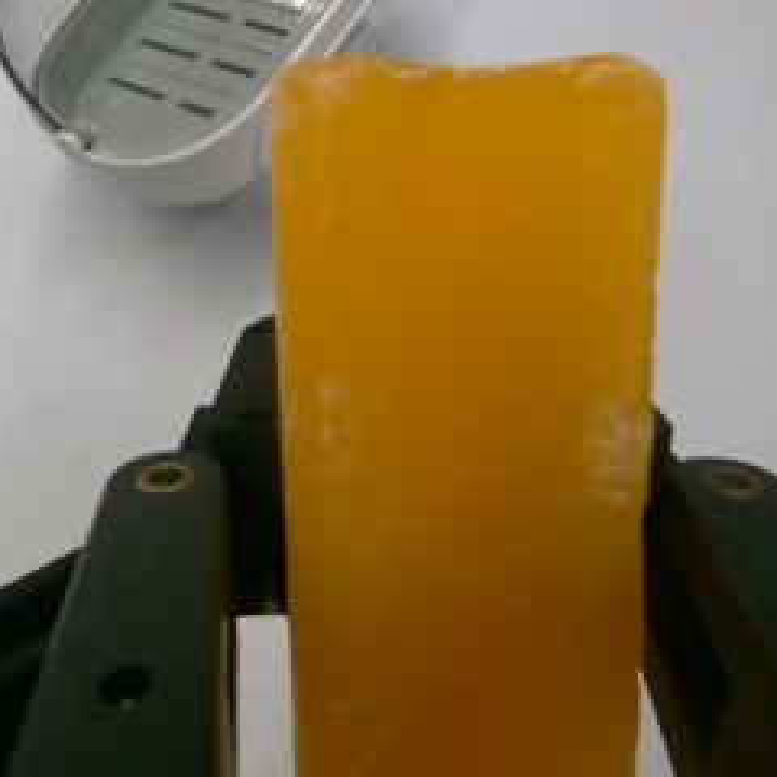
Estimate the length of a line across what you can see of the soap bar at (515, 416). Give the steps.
Physical span: about 3.7 cm
Edge pixels: (283, 416), (649, 416)
Apparent span = 649 - 283 = 366 px
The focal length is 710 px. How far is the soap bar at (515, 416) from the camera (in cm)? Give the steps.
Depth = focal length * physical span / apparent span = 710 * 3.7 / 366 = 7.2 cm
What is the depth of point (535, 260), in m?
0.068
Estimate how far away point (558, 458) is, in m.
0.071
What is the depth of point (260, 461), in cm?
8.6
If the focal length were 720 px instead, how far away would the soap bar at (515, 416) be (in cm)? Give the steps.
Depth = focal length * physical span / apparent span = 720 * 3.7 / 366 = 7.3 cm
